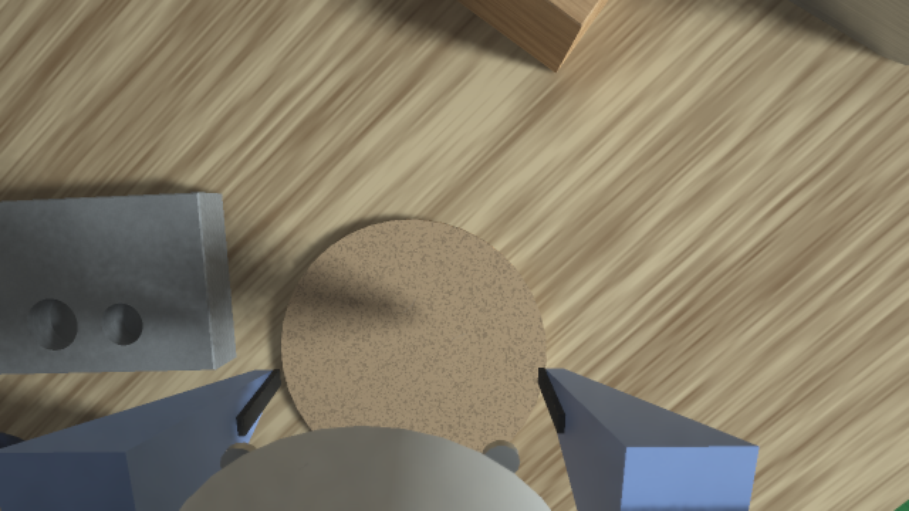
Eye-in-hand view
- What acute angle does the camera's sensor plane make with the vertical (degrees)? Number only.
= 83
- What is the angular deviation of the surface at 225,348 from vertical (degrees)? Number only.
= 0
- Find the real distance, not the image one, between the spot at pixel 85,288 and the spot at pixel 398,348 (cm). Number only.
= 10.2
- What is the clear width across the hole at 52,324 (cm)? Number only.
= 1.7
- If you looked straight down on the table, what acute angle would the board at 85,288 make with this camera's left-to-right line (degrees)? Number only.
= 2
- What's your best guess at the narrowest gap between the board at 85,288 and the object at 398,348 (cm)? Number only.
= 1.8
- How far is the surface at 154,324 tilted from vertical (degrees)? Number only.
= 90
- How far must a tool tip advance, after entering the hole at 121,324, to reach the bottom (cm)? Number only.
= 0.9
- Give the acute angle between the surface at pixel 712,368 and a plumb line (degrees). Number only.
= 90
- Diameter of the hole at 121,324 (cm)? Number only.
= 1.4
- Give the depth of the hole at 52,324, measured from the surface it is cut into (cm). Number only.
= 0.8
